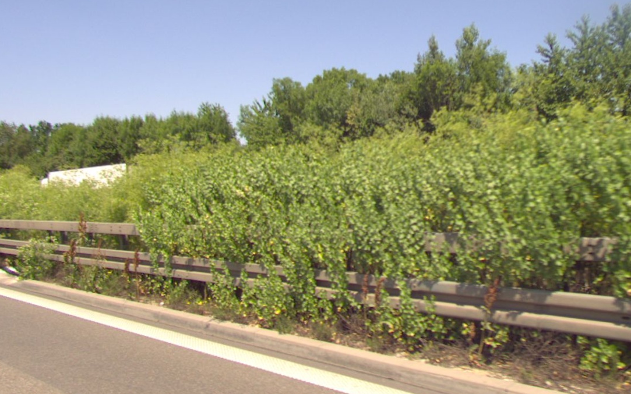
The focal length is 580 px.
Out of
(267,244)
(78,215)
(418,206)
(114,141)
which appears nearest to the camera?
(418,206)

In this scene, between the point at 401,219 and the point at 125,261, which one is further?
the point at 125,261

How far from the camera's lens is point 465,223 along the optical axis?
17.1ft

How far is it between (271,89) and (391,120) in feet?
38.7

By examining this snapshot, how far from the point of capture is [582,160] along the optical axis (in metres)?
4.38

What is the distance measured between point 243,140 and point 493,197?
49725mm

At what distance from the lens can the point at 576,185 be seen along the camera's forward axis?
14.6 ft

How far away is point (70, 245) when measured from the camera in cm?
1233

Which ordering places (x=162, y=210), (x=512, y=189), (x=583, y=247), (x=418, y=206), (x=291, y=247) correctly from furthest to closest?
(x=162, y=210) → (x=291, y=247) → (x=418, y=206) → (x=512, y=189) → (x=583, y=247)

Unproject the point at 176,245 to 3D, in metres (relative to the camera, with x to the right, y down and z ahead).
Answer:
(-1.96, 0.67, 8.55)

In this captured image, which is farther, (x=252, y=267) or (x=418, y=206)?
(x=252, y=267)

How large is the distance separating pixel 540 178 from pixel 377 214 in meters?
1.71

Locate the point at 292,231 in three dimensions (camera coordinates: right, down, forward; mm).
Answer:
(-248, 378, 6649)

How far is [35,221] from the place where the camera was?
13.5m

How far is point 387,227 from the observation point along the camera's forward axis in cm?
577

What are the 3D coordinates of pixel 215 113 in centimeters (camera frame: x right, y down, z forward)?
(-1019, -842, 6163)

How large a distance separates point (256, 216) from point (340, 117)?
3804 centimetres

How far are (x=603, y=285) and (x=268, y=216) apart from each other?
3.72 metres

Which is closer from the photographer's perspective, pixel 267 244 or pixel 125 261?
pixel 267 244

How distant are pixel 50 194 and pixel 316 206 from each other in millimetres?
10820

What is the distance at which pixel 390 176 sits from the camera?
6.13m

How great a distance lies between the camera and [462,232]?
4.81m

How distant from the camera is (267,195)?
7.18 metres
